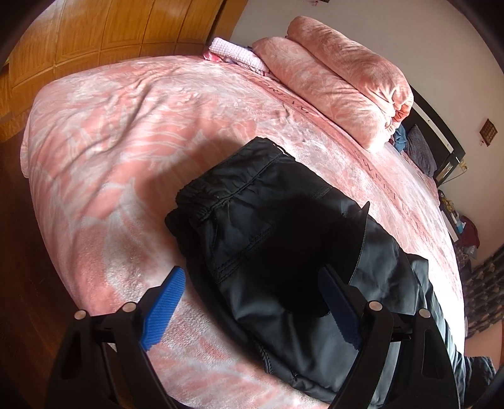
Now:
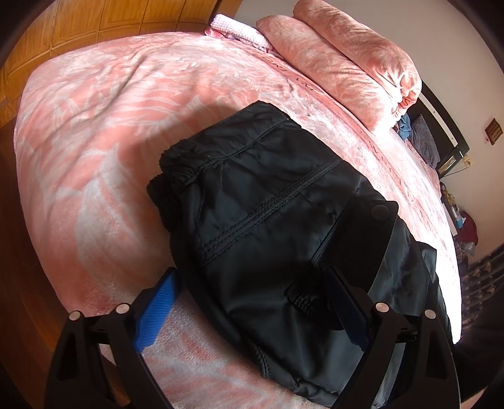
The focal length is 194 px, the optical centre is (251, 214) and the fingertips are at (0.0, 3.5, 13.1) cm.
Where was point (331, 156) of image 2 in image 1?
[321, 186]
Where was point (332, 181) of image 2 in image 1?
[321, 208]
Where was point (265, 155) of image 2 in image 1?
[262, 190]
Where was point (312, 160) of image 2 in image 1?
[303, 191]
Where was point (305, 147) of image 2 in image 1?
[297, 179]
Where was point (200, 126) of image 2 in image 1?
[206, 161]
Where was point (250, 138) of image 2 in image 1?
[250, 176]
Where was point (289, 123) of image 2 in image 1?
[284, 157]
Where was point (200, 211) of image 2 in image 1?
[214, 242]
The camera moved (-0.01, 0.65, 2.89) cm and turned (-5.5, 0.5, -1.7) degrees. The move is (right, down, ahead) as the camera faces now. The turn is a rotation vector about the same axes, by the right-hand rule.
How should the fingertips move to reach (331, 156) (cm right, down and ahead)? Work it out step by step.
In image 1: (321, 186)
Lens distortion: too large to triangulate
Depth ≈ 16.8 cm
Right of the camera ≈ 7.6 cm
Down from the camera ≈ -5.5 cm
Offset = (right, down, depth) − fingertips = (7.6, -5.5, 16.8) − (0.0, 3.5, 13.1) = (7.6, -9.0, 3.7) cm
Would closing now pinch that exact spot? no
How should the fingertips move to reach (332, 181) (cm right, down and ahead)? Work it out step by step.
In image 1: (321, 208)
Lens distortion: too large to triangulate
Depth ≈ 15.2 cm
Right of the camera ≈ 6.8 cm
Down from the camera ≈ -2.8 cm
Offset = (right, down, depth) − fingertips = (6.8, -2.8, 15.2) − (0.0, 3.5, 13.1) = (6.8, -6.3, 2.1) cm
Would closing now pinch that exact spot? no
